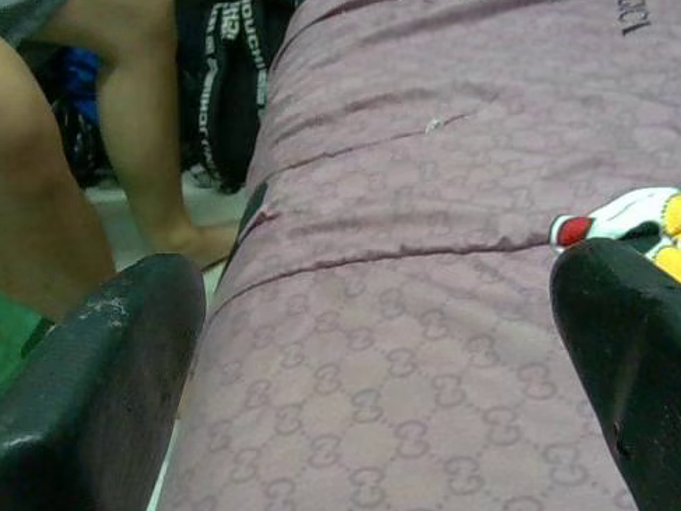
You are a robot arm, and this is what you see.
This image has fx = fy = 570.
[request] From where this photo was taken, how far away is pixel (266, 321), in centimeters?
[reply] Approx. 29.6 cm.
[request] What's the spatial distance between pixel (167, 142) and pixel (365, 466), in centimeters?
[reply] Approx. 72.4 cm.
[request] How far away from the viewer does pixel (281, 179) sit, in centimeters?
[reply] Approx. 41.8 cm.
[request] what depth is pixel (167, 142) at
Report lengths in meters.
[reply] Approx. 0.843 m.
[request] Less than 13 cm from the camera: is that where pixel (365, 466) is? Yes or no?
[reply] No.
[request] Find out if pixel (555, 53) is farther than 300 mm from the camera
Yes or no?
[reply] Yes.
